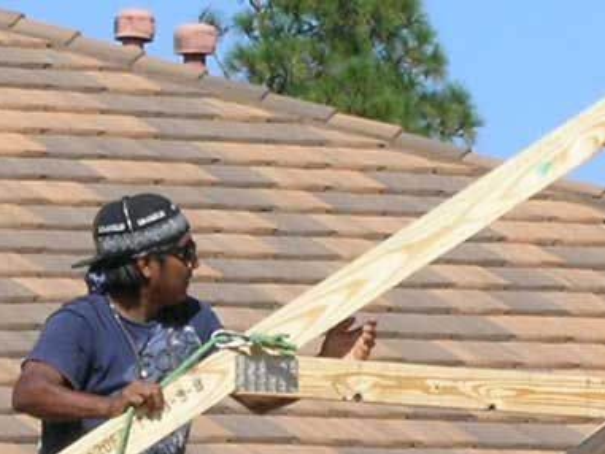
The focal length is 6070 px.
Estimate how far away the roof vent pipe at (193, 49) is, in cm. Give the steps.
Opposite edges: (199, 21), (199, 71)
Real size ≈ 32.9 cm
Size in pixels = 71 - 21 = 50 px
Distance from the camera = focal length · real size / size in pixels = 6070 · 32.9 / 50 = 3994.1 cm
